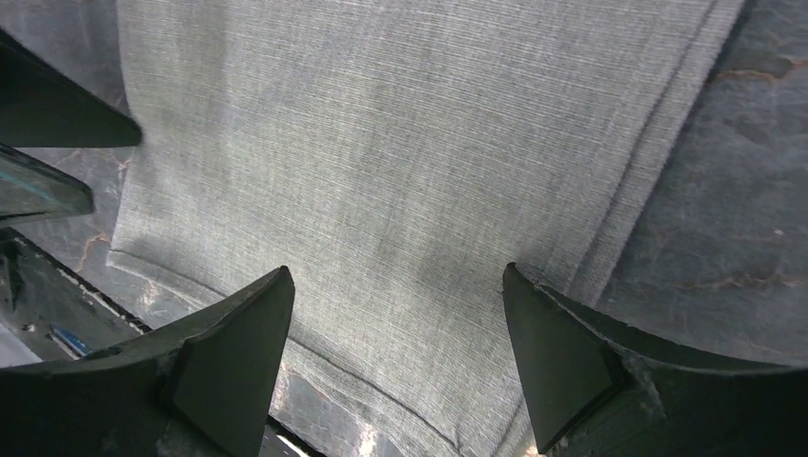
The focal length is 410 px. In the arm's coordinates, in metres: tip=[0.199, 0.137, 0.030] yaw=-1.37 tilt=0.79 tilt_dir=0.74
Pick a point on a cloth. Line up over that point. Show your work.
Cloth: at (402, 143)
Spot straight below the gripper: (424, 259)
Error right in the image ≈ -0.010 m
Error up in the image ≈ 0.047 m
Image right, in the arm's axes = (cos(yaw), sin(yaw)) = (cos(-1.37), sin(-1.37)) = (0.199, -0.980)
Image up, in the arm's axes = (-sin(yaw), cos(yaw)) = (0.980, 0.199)
Move = error right × image right + error up × image up = -0.010 × (0.199, -0.980) + 0.047 × (0.980, 0.199) = (0.044, 0.019) m
Target = tip + move = (0.199, 0.137) + (0.044, 0.019) = (0.243, 0.156) m
Length of the move = √(0.044² + 0.019²) = 0.048 m
Lined up already (within 0.02 m)? 0.048 ≥ 0.02, so no
